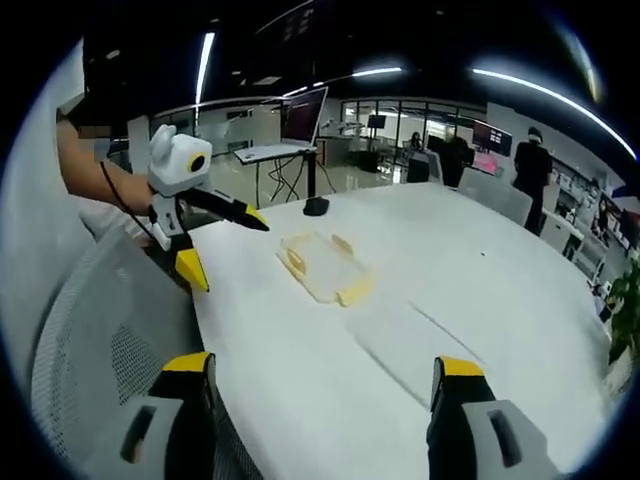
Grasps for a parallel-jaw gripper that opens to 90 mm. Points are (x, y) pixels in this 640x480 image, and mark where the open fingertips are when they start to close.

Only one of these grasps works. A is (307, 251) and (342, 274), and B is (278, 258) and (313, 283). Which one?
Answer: B

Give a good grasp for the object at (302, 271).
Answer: [[283, 259], [309, 280]]

